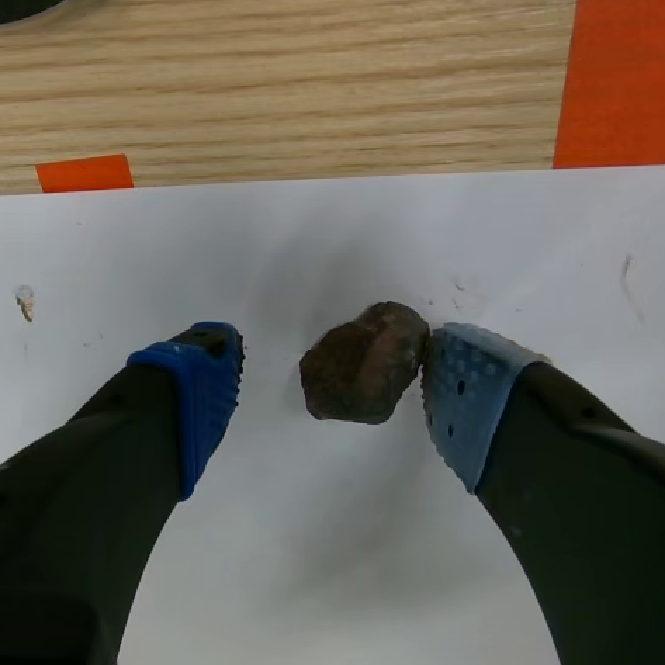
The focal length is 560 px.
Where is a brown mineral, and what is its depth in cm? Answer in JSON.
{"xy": [364, 363], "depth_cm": 11.8}
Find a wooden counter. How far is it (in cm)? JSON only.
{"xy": [238, 89], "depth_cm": 10.7}
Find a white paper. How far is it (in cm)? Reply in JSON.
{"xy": [378, 229], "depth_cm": 11.7}
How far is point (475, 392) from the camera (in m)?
0.114
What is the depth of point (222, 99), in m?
0.108
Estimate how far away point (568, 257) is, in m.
0.115
